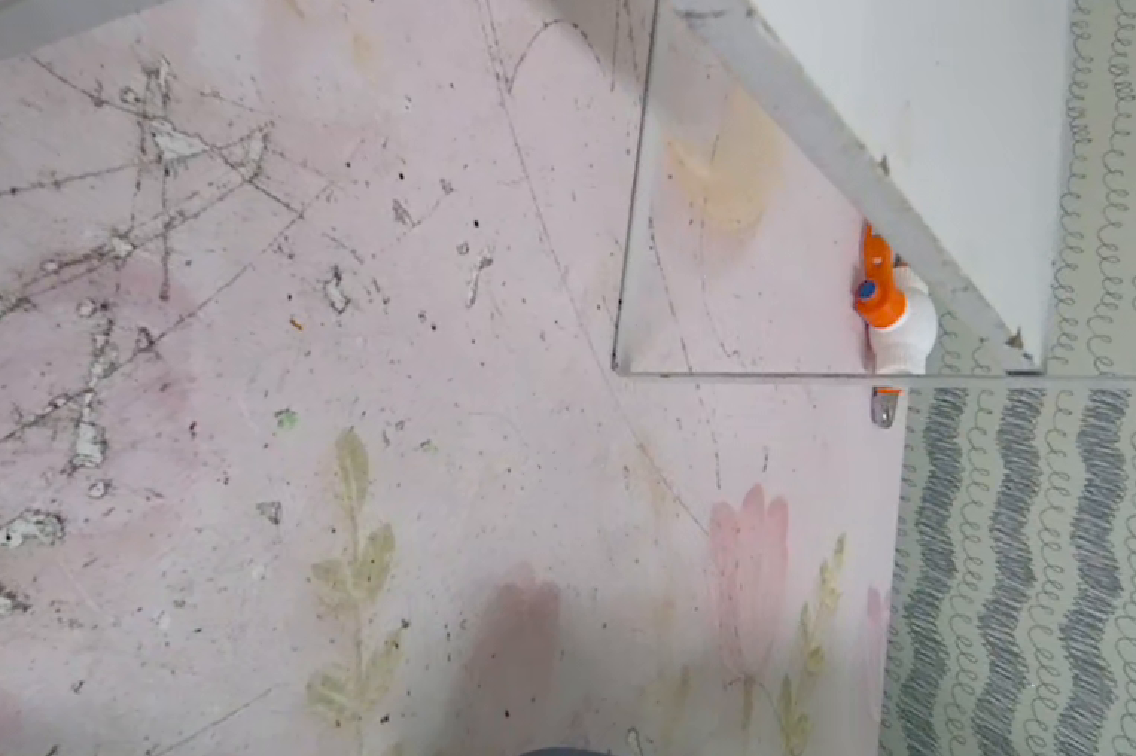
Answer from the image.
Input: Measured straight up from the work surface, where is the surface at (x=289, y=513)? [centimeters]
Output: About 0.0 centimeters.
